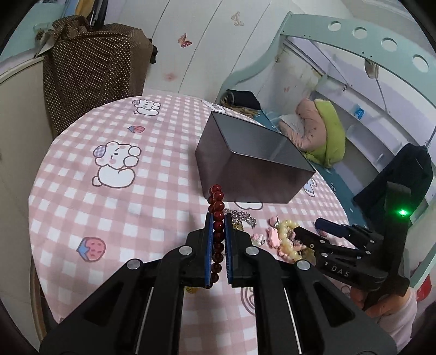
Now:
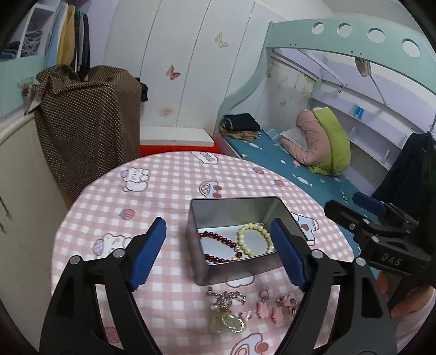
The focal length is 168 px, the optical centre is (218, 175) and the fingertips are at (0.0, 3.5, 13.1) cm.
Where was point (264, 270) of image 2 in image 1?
[271, 201]
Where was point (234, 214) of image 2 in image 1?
[247, 138]
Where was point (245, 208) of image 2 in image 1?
[256, 136]
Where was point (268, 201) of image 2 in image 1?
[277, 137]
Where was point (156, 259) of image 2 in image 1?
[163, 167]
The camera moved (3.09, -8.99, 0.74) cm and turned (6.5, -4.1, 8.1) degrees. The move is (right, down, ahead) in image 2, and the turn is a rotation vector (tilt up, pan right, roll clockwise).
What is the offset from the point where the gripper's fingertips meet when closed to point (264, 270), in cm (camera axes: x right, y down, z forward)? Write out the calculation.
Same point in image 1: (271, 201)
Lens distortion: too large to triangulate
Depth ≈ 20.2 cm
Right of the camera ≈ 6.5 cm
Down from the camera ≈ 13.3 cm
From the fingertips = (right, down, depth) - fingertips = (6.5, 13.3, 20.2) - (0.0, 3.5, 13.1) = (6.5, 9.8, 7.1) cm
Between the fingers? no
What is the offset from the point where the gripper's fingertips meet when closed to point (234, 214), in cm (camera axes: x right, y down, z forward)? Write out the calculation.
Same point in image 1: (247, 138)
Lens distortion: small
Corrected for the turn = (247, 138) rotated by (-6.5, 4.1, -8.1) degrees = (255, 153)
Disparity in y = 153 - 214 = -61 px
Pixels from centre = 153 - 175 = -22 px
Depth = (focal length * move down - pixels from centre * move ahead) / disparity = (168 * (-8.99) - (-22) * 0.74) / (-61) = (-1510.32 - (-16.28)) / (-61) = -1494.04 / (-61) = 24.5 cm
Right of the camera ≈ 2.5 cm
Down from the camera ≈ 5.8 cm
From the fingertips = (right, down, depth) - fingertips = (2.5, 5.8, 24.5) - (0.0, 3.5, 13.1) = (2.5, 2.3, 11.4) cm
Between the fingers? no
